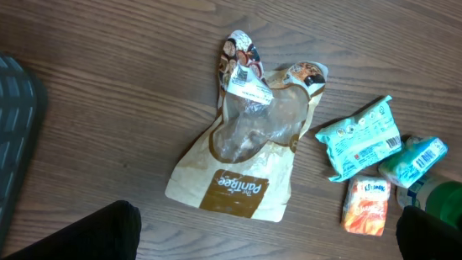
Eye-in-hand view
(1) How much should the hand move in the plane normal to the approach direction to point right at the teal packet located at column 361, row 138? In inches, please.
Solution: To center the teal packet located at column 361, row 138 on the tool axis, the gripper moves 4.8 inches to the right and 4.1 inches down.
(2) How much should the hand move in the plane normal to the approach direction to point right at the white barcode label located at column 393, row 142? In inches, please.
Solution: Move the gripper 6.7 inches to the right and 4.4 inches down.
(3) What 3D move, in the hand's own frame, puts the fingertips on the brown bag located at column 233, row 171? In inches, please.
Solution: Using the gripper's own axes, the move from the fingertips to the brown bag located at column 233, row 171 is 1.5 inches to the left, 4.6 inches down and 7.3 inches forward.
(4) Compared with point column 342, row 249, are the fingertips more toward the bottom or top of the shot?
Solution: The fingertips are closer to the top edge than point column 342, row 249.
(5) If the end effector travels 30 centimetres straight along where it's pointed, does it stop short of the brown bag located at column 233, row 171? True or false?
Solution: false
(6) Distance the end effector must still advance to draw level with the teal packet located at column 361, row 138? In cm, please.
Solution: Roughly 23.6 centimetres.
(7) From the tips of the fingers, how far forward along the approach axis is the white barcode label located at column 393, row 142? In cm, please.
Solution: Around 24.2 centimetres to go.
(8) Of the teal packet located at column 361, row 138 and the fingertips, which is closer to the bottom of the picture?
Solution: The fingertips are closer to the bottom edge than the teal packet located at column 361, row 138.
